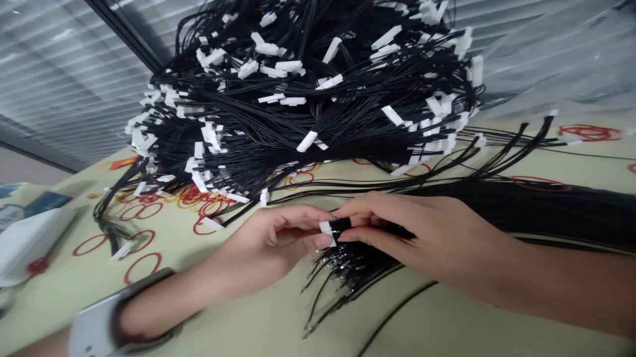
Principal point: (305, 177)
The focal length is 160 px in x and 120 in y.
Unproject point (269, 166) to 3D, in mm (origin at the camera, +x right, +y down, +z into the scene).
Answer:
(-50, -20, 216)

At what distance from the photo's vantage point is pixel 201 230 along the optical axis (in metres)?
0.197

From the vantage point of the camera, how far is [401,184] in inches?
7.60

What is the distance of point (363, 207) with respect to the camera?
97 mm

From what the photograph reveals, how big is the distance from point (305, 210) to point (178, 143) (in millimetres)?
289

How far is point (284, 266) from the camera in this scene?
4.11 inches

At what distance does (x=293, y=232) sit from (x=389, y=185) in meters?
0.137

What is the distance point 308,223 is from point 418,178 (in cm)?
15.5

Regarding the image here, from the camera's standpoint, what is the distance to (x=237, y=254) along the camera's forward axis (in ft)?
0.356

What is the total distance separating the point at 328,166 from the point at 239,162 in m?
0.132

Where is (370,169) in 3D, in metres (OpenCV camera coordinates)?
(0.093, -0.015, 0.224)

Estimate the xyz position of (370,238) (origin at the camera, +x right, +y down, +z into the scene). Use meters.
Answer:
(0.048, 0.060, 0.115)

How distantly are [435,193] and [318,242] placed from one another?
0.138 m

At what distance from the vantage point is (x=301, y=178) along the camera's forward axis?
0.782 feet

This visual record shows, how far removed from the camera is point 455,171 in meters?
0.194

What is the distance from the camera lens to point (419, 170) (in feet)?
0.673

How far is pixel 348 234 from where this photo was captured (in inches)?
4.93
